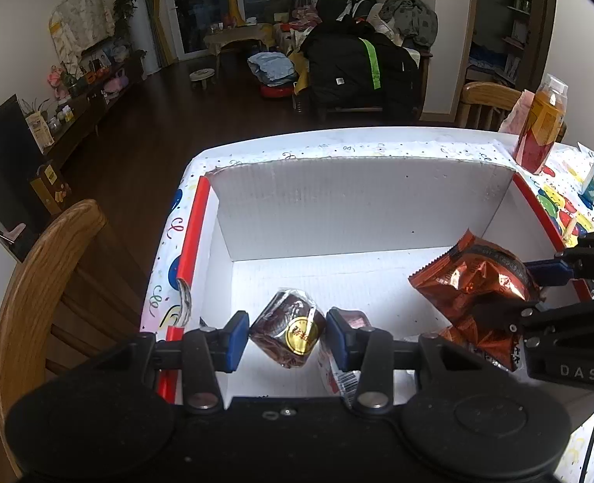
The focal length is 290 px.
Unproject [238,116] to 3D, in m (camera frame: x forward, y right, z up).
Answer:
(2.048, -0.447, 0.963)

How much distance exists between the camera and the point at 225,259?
0.821ft

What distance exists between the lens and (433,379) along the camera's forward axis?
64mm

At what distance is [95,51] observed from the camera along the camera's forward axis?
7.267 ft

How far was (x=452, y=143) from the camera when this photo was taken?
425 mm

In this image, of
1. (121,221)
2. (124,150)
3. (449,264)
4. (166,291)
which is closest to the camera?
(449,264)

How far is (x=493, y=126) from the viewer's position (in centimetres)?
75.8

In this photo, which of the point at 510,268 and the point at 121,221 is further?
the point at 121,221

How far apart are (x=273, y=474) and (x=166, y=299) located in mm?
245

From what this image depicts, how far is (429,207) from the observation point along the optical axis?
0.243 m

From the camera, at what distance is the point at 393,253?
0.282 meters

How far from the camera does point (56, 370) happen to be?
0.847ft

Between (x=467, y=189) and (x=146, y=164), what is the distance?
1.947 m

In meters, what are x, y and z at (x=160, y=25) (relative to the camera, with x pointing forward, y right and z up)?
(3.002, -1.972, 3.194)

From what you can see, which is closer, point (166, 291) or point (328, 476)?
point (328, 476)

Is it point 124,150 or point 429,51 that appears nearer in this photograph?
point 429,51

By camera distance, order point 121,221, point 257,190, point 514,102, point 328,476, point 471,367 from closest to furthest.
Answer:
point 328,476
point 471,367
point 257,190
point 514,102
point 121,221

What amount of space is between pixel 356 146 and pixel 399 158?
0.218 m

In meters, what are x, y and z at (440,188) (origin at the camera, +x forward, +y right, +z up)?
(0.227, 0.124, 0.046)

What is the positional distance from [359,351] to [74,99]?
2.990 m

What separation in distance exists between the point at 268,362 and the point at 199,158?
1.038ft

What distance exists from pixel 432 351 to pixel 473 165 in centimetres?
19.4

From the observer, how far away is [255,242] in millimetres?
263
